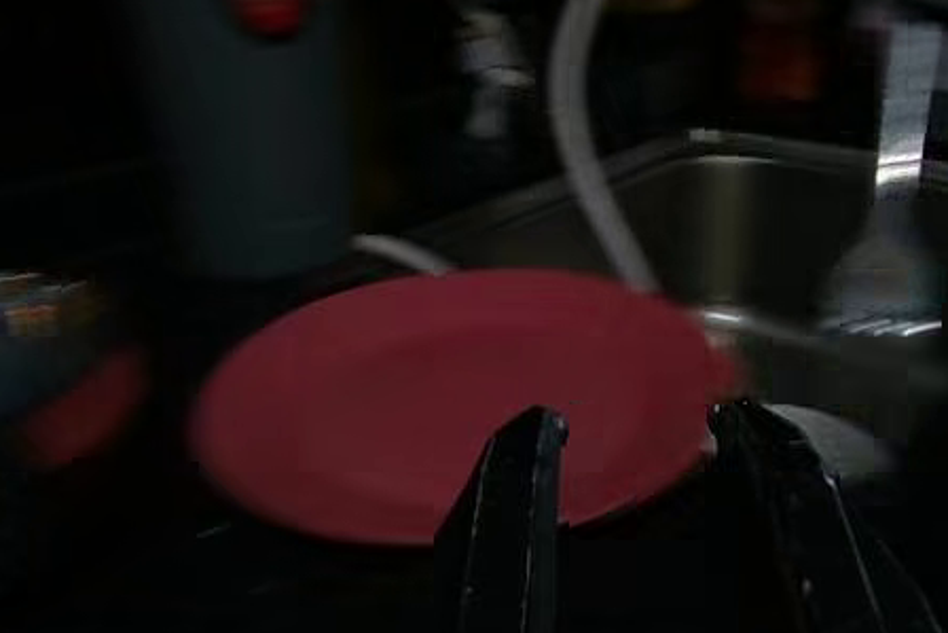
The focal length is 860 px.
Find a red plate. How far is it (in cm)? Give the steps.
Position in the image: (345, 424)
Edge pixels: (194, 430), (729, 382)
Size in pixels = sqrt((729 - 194)^2 + (430 - 382)^2) = 537 px
True size ≈ 21.6 cm
Distance from the camera = focal length * true size / size in pixels = 860 * 21.6 / 537 = 34.6 cm
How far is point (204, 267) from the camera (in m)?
0.518
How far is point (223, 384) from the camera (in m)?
0.367
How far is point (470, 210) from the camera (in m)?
0.668
